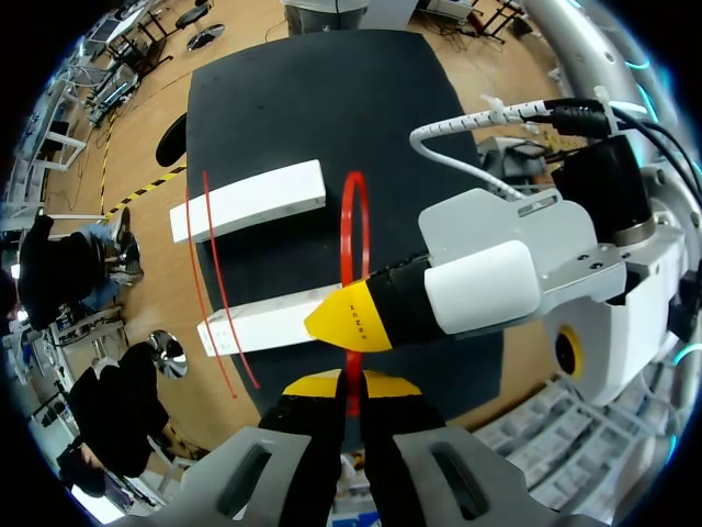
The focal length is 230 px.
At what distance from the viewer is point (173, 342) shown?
1.17 m

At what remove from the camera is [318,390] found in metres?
0.08

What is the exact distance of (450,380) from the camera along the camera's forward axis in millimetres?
532

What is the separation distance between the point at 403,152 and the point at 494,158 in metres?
0.90

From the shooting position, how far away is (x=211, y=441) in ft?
4.18

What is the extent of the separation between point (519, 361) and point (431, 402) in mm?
1566

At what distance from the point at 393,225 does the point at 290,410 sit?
0.44 metres

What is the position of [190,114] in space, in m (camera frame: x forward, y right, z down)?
(0.369, -0.417, -0.394)

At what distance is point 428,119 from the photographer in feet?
1.46

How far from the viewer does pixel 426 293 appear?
65mm

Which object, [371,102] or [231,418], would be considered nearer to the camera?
[371,102]

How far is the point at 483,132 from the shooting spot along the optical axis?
124.9 cm

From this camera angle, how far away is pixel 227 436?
128.4cm

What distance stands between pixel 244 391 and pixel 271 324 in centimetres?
131.0

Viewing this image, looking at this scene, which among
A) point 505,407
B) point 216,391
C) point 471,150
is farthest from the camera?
point 505,407

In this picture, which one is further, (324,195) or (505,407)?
(505,407)

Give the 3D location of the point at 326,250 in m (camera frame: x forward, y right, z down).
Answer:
(0.456, -0.059, -0.041)

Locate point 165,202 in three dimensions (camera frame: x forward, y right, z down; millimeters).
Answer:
(1061, -1219, -440)

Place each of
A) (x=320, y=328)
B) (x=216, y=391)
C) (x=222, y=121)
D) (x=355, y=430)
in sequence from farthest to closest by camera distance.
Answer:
(x=216, y=391), (x=355, y=430), (x=222, y=121), (x=320, y=328)

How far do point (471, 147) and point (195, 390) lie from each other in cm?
200.8

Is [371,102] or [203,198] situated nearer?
[203,198]

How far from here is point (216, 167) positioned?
0.40m

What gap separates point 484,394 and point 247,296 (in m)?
0.70
